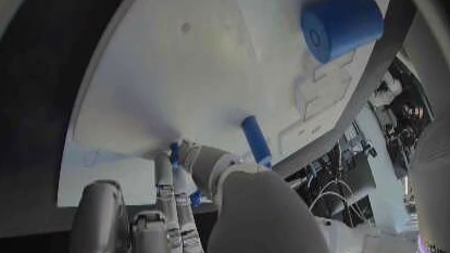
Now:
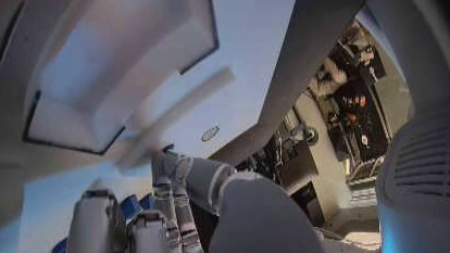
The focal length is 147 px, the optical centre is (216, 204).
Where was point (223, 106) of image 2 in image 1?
[325, 115]
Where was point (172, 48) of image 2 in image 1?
[333, 96]
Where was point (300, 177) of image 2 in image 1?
[358, 189]
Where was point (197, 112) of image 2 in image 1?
[318, 116]
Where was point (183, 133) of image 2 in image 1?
[309, 125]
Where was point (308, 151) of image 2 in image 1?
[366, 163]
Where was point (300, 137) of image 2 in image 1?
[358, 148]
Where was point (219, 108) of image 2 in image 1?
[324, 115]
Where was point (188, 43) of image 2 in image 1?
[336, 95]
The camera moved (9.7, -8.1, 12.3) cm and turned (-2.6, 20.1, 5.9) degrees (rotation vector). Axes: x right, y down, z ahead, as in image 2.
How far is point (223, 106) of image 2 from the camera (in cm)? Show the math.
In image 1: (325, 115)
Lens distortion: too large to triangulate
Depth by eye ≈ 13.0 cm
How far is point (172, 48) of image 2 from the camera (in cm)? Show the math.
In image 1: (333, 96)
Lens distortion: too large to triangulate
Depth by eye ≈ 4.0 cm
